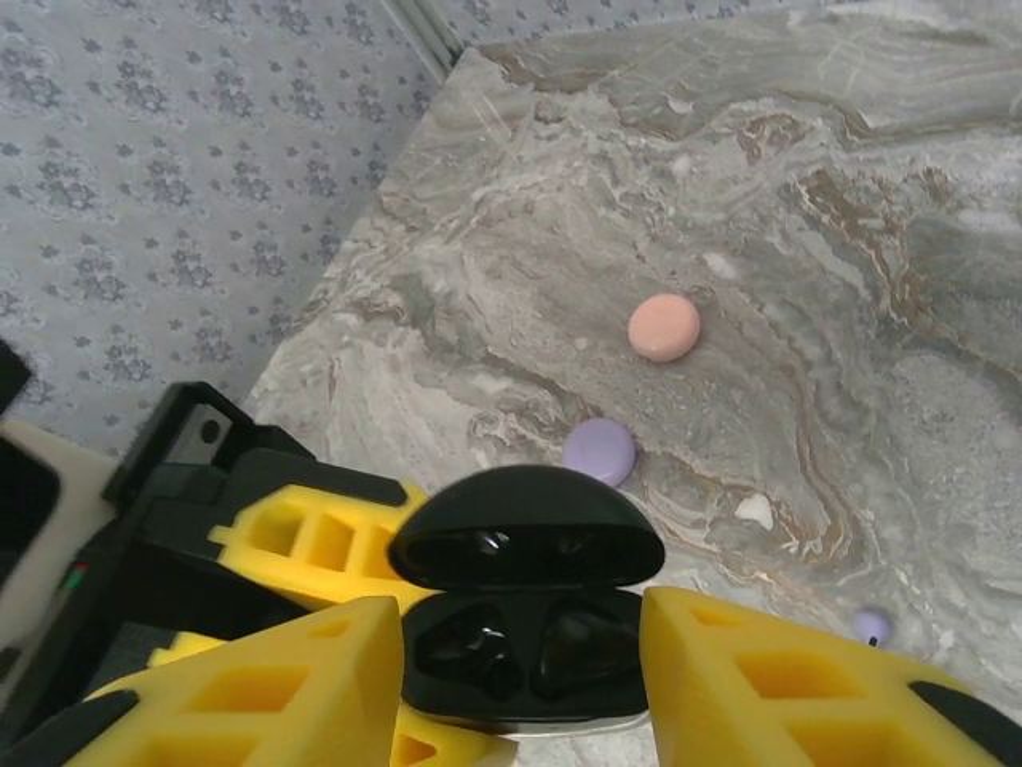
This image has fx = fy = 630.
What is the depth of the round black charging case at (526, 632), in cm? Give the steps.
Real size: about 4.2 cm
Opposite edges: (526, 465), (526, 731)
Size in the image = 731 - 465 = 266 px
Depth = focal length * real size / size in the image = 630 * 4.2 / 266 = 9.9 cm
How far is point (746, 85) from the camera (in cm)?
50.8
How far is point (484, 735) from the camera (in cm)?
10.8
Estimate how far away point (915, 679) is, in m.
0.06
